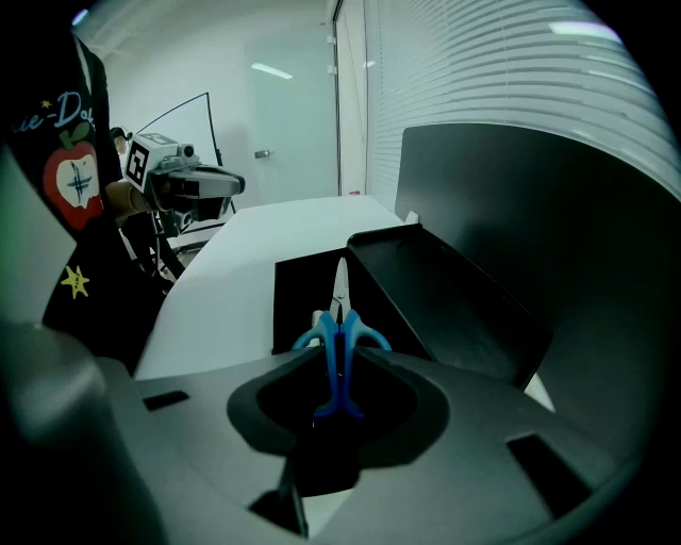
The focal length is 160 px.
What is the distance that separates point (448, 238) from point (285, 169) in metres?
1.73

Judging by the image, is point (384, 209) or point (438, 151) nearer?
point (438, 151)

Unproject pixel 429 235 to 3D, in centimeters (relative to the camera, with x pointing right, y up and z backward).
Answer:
(14.6, 5.5, -23.8)

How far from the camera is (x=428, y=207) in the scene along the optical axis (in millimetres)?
303

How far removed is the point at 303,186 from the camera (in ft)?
5.22

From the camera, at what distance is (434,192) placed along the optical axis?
0.27 m

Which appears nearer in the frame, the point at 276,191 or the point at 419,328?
the point at 419,328

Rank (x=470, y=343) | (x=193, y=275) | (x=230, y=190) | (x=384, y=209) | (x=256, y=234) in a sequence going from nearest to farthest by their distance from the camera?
(x=470, y=343), (x=230, y=190), (x=193, y=275), (x=256, y=234), (x=384, y=209)

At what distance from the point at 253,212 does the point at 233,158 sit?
146.0 cm

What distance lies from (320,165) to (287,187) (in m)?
0.43

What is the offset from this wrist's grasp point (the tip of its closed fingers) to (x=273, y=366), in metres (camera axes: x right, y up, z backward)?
(-0.026, 0.004, 0.036)

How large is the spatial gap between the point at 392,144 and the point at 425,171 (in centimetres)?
24.8

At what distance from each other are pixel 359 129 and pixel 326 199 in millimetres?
1446

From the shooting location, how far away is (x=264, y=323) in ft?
0.69

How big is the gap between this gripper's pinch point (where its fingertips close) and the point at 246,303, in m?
0.19

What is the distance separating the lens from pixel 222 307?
8.96 inches

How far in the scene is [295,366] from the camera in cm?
7.6

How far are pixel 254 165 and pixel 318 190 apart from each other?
74.8cm

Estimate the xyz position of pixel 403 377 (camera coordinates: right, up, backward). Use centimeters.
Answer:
(3.0, -5.0, -6.3)

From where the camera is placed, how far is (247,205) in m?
1.68

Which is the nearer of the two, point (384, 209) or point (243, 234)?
point (243, 234)

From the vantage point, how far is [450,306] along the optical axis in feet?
0.45

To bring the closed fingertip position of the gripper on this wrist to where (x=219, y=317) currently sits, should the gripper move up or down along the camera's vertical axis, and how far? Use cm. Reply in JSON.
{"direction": "down", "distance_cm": 2.2}

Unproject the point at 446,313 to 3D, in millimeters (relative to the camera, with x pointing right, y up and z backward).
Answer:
(100, -41, -131)

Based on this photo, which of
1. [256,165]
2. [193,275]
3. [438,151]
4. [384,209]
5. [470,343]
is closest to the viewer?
[470,343]

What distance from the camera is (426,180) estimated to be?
0.944ft

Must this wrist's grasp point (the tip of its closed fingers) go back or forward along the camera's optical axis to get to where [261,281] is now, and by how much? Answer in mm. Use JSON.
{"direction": "forward", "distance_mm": 167}
